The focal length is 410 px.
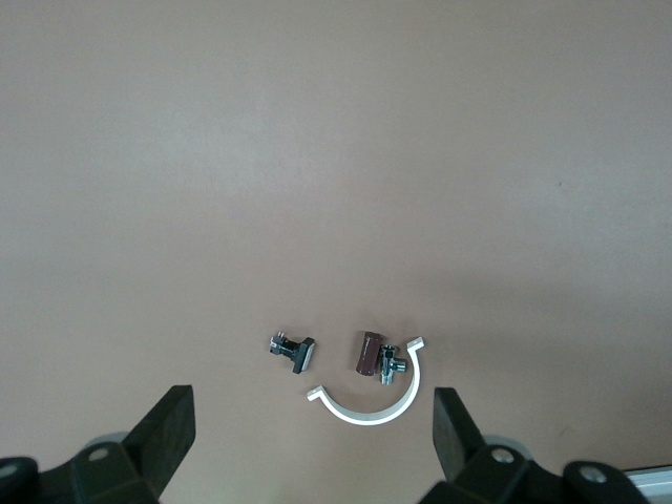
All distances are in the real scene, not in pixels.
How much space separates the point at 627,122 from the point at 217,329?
2.230 ft

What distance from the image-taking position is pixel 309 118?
23.55 inches

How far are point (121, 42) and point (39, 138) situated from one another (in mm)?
196

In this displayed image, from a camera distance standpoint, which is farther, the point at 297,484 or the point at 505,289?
the point at 297,484

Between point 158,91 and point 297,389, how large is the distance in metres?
0.505

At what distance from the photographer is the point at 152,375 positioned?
661 mm

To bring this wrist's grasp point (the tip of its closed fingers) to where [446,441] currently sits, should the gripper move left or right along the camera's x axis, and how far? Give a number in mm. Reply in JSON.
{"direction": "right", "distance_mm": 46}

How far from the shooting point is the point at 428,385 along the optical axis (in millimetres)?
636

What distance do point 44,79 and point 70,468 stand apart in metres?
0.716

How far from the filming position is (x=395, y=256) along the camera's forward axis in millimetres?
616

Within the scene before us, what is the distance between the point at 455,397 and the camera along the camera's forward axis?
0.478ft

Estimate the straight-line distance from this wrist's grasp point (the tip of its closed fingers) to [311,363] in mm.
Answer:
492

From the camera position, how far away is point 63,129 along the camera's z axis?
62.2 centimetres

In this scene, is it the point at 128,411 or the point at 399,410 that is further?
the point at 128,411

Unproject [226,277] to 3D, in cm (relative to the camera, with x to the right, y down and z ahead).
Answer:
(-17.6, 3.3, 63.5)

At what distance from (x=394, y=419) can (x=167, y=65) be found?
64.4 cm

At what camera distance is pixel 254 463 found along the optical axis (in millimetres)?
669

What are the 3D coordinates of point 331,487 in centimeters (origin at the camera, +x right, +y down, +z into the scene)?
(-1.3, 38.1, 66.6)

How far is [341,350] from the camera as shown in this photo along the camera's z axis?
0.638 metres

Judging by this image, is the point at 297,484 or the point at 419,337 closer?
the point at 419,337

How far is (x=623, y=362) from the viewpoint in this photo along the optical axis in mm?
614

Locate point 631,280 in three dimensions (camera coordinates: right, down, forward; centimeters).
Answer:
(43.4, 3.6, 59.9)

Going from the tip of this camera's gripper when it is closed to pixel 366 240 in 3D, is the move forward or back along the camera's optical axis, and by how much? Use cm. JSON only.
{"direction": "forward", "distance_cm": 45.1}

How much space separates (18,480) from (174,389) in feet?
0.185

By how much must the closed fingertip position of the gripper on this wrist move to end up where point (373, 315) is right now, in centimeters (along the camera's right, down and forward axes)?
(6.3, 2.9, 46.4)
